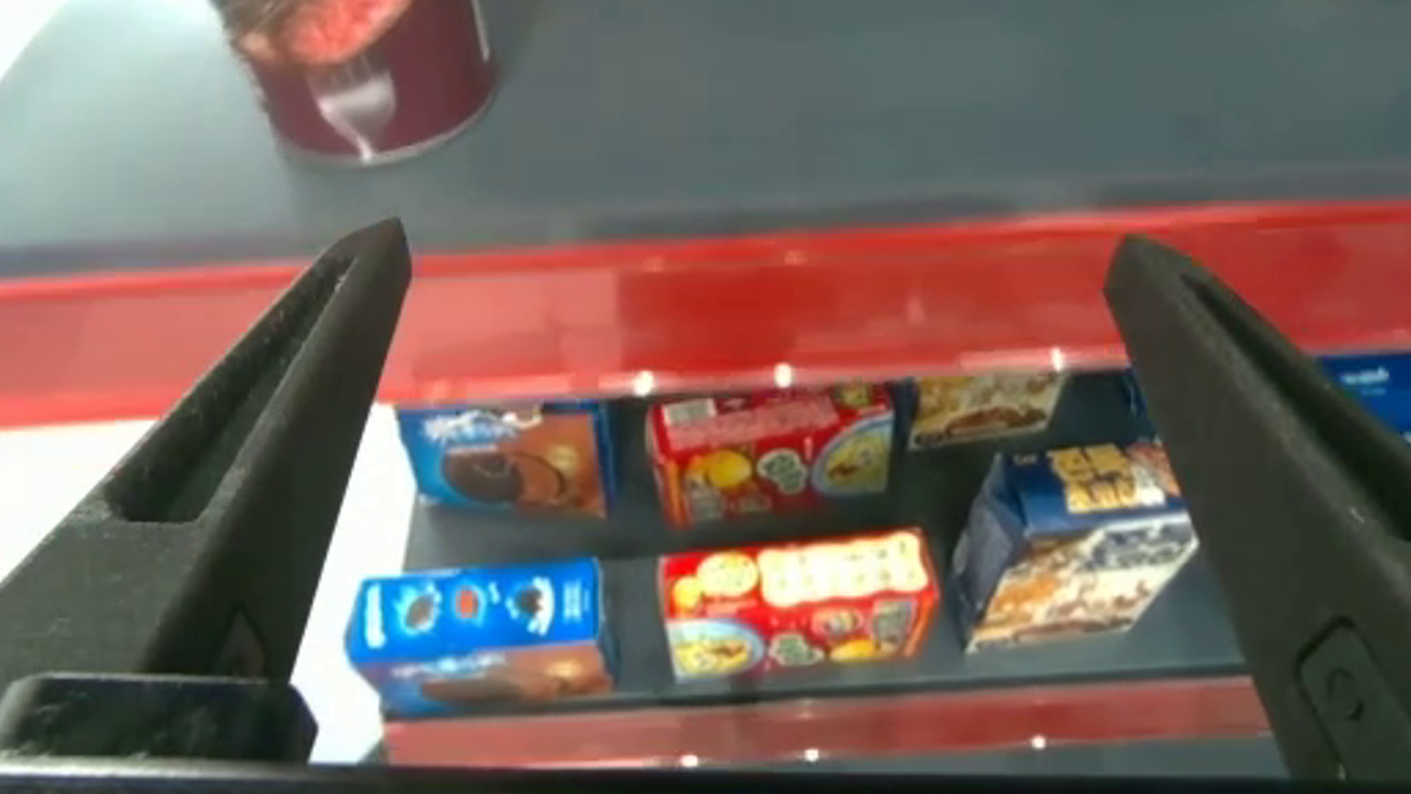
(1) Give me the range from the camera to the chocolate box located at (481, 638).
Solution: It's roughly 46.8 cm from the lens.
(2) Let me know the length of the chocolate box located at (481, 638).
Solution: Approximately 13.5 cm.
